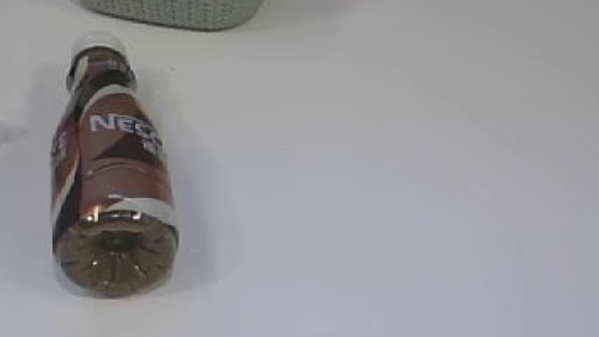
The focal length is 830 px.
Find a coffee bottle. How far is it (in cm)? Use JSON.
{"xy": [115, 229], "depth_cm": 36.7}
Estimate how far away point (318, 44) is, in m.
0.541
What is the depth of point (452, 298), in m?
0.416
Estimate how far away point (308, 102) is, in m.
0.505
